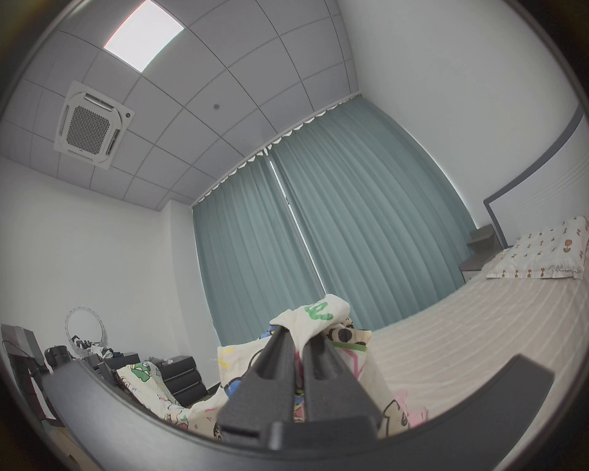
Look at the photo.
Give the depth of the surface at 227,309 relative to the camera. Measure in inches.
Close to 75 inches.

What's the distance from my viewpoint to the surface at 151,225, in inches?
82 inches from the camera.

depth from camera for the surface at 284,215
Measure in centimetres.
Roughly 180 centimetres.

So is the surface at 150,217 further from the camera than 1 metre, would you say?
yep

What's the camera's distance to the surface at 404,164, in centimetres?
136 centimetres from the camera.

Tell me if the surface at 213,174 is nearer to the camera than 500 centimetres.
yep

